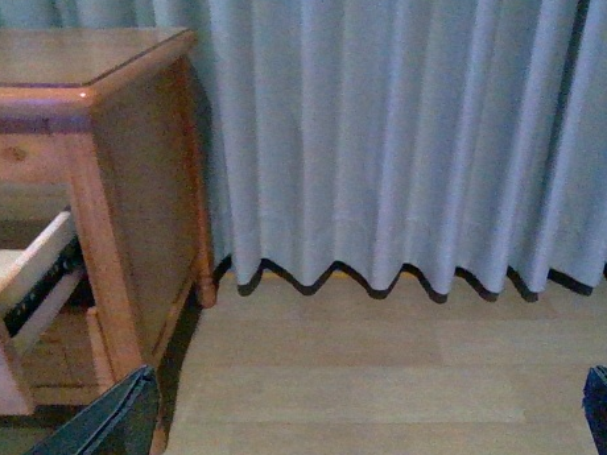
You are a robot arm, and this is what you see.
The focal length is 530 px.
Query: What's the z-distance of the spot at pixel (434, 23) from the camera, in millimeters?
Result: 846 mm
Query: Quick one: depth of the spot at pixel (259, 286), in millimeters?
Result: 1112 mm
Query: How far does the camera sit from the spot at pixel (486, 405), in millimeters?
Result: 798 mm
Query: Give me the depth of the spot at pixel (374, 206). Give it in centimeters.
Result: 99.4 cm
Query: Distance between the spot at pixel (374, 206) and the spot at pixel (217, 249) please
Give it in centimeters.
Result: 32.2 cm
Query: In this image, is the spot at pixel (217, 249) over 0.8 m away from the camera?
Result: Yes
